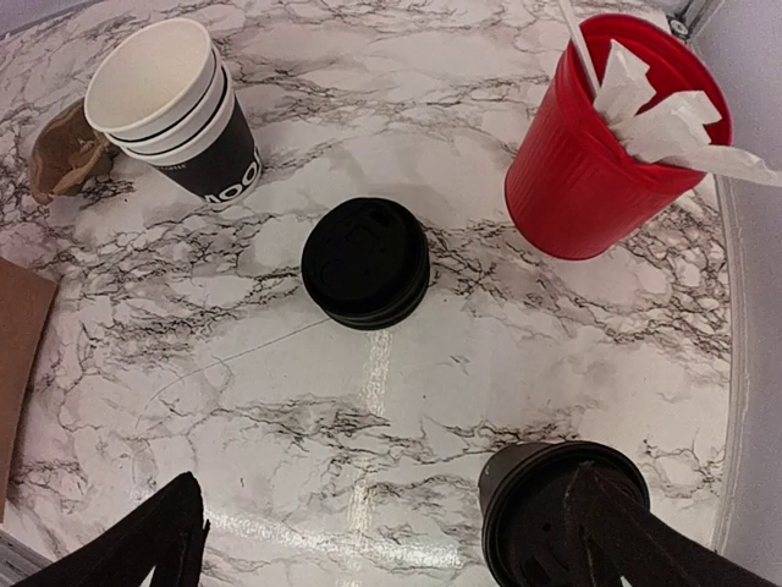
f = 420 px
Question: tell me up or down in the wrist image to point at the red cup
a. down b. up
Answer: b

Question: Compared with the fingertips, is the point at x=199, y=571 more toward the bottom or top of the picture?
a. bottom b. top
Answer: a

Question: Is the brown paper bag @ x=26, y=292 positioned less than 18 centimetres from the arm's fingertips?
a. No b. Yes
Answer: a

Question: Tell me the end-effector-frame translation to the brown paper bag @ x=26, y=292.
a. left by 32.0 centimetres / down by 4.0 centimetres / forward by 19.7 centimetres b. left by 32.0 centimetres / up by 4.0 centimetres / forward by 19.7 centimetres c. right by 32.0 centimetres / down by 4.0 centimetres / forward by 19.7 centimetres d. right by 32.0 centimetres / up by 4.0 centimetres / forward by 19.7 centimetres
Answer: a

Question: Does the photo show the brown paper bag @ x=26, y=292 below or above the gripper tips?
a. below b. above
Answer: b

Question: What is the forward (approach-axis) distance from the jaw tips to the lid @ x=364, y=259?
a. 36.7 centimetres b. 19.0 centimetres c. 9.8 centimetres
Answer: b

